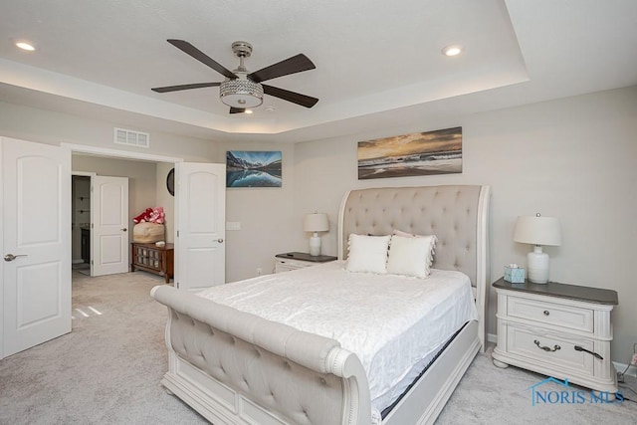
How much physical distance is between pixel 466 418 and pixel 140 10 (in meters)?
3.32

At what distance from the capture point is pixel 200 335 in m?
2.08

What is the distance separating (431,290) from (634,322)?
1.77 m

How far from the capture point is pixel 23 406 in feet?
7.15

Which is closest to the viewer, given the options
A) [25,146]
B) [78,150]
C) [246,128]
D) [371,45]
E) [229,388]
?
[229,388]

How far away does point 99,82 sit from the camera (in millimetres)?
3191

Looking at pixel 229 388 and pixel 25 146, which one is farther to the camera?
pixel 25 146

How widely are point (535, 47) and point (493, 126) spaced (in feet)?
4.39

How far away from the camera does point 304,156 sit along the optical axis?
4.91 m

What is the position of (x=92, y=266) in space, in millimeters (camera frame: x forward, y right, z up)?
(6402, -4486, -1065)

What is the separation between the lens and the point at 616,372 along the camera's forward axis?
2539 mm

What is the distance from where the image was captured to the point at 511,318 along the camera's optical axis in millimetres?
2723

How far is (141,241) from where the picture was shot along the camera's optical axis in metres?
6.65

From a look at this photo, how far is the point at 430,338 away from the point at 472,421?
1.84ft

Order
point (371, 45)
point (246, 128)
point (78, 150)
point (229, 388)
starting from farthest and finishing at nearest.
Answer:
point (246, 128) > point (78, 150) > point (371, 45) > point (229, 388)

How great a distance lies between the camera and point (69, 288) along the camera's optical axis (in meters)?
3.49

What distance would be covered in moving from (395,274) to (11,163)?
367 centimetres

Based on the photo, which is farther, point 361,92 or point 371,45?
point 361,92

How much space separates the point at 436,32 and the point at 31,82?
3.43 metres

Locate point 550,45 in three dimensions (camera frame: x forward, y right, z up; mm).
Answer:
(1997, 1436, 1033)

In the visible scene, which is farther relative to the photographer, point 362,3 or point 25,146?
point 25,146

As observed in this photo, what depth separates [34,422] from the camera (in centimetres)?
201

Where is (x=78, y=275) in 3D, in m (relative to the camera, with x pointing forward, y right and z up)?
(6.51, -4.84, -1.26)
